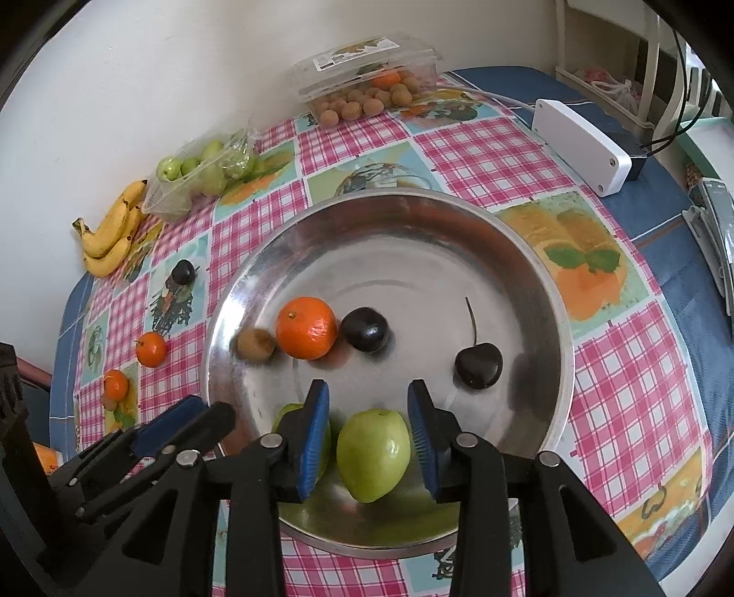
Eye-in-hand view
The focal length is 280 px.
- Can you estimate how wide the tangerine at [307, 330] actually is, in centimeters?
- 3.9 centimeters
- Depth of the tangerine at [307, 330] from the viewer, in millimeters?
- 165 millimeters
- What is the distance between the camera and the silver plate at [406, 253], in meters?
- 0.200 meters
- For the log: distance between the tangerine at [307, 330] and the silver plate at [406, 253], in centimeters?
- 9.1 centimeters
